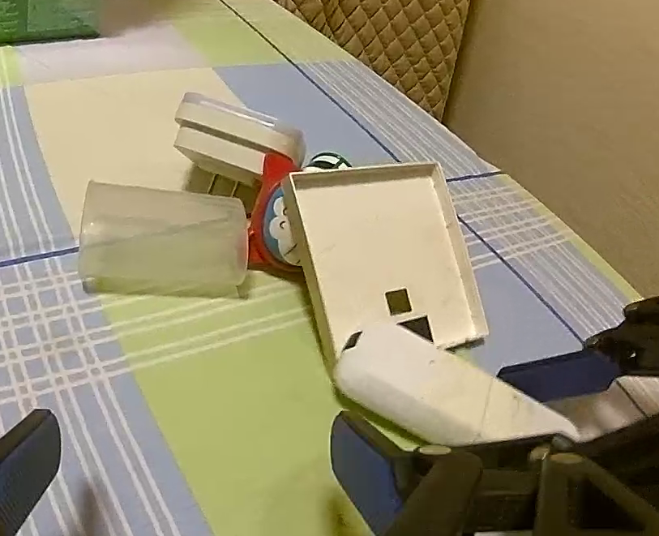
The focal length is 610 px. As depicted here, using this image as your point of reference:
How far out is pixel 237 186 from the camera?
0.324 metres

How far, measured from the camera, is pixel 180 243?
0.840 feet

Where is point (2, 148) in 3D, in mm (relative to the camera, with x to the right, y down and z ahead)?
(-184, -70, 306)

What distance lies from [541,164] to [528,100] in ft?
0.339

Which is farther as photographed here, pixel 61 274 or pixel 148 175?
pixel 148 175

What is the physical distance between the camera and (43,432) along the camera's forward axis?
122 mm

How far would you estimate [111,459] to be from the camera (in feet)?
0.632

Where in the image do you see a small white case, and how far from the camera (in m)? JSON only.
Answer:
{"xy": [233, 137], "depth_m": 0.285}

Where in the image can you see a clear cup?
(159, 250)

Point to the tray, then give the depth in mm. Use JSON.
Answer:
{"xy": [382, 238], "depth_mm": 280}

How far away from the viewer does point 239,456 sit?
21.0cm

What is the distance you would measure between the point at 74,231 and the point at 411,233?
0.530 ft

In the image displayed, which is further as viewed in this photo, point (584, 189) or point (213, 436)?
point (584, 189)

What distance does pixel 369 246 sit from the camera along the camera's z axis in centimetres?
27.5

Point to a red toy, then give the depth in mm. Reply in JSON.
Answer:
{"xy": [277, 230], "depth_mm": 270}

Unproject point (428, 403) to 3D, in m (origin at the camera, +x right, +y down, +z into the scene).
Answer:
(0.038, 0.050, 0.224)

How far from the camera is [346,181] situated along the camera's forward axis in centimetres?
27.6

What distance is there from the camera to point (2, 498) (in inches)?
3.66

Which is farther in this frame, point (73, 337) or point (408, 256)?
point (408, 256)

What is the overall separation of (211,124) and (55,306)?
114mm

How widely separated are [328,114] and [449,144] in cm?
9.5
